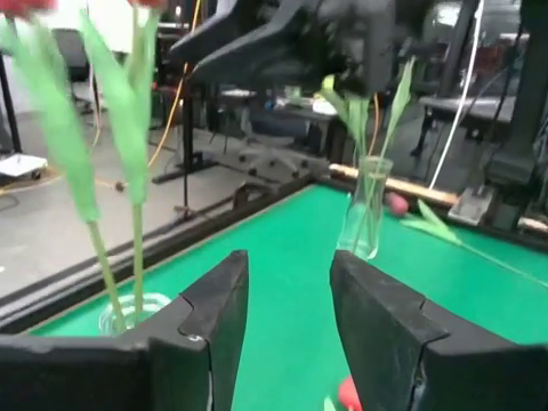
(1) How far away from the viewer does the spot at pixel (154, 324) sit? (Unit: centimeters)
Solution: 6.4 centimeters.
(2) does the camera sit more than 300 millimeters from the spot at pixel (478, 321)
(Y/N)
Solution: Y.
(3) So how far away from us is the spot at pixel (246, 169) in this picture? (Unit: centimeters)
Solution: 325.2 centimeters.
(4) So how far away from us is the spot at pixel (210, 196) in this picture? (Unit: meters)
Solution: 2.686 meters.
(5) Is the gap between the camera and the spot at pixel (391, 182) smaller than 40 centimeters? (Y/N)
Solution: N.
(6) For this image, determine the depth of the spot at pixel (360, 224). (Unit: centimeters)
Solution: 54.5 centimeters.
